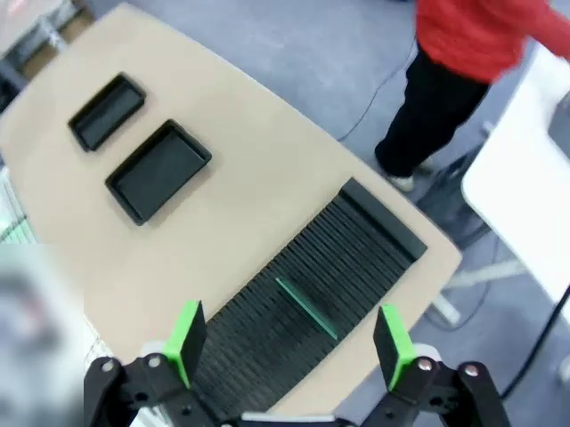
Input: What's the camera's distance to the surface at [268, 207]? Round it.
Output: 58 centimeters
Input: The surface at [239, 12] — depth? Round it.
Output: 186 centimeters
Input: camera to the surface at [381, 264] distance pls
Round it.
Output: 52 centimeters
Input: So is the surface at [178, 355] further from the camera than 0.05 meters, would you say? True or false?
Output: true
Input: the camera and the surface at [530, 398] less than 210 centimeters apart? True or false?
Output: true
